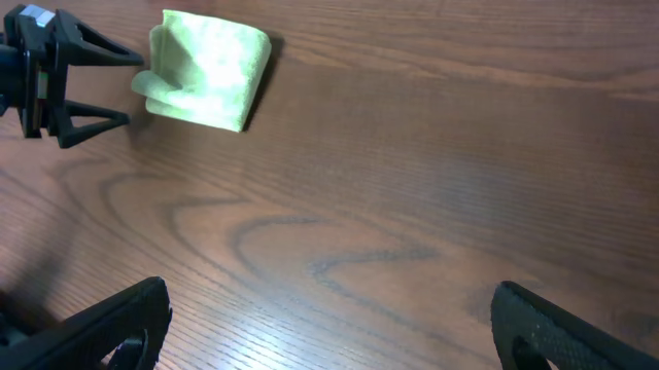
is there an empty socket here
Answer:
no
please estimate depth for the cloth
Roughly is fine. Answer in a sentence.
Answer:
It's roughly 39 centimetres from the lens.
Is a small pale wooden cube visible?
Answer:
no
